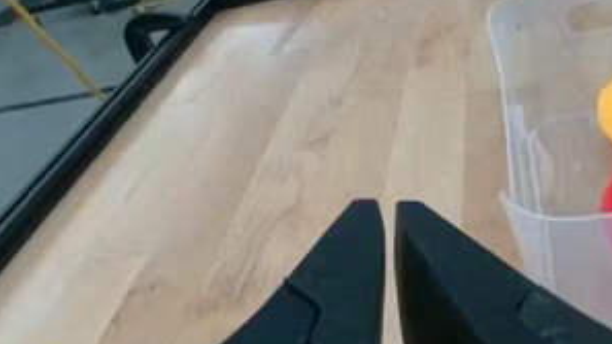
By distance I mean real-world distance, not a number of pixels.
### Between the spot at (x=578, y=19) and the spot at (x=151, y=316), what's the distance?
~35.2 centimetres

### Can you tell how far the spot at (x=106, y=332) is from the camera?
It's 35.7 centimetres away.

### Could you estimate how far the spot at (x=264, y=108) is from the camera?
Close to 51.2 centimetres.

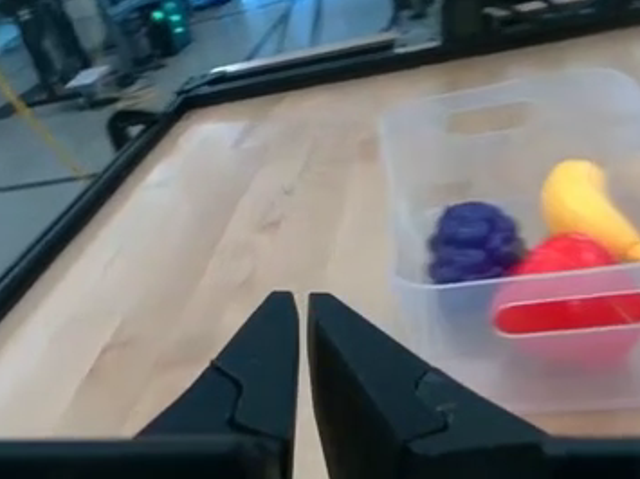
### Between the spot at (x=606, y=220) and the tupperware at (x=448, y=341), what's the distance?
~12.8 centimetres

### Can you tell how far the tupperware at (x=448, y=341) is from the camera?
It's 24.3 centimetres away.

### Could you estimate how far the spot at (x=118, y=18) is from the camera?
Close to 361.8 centimetres.

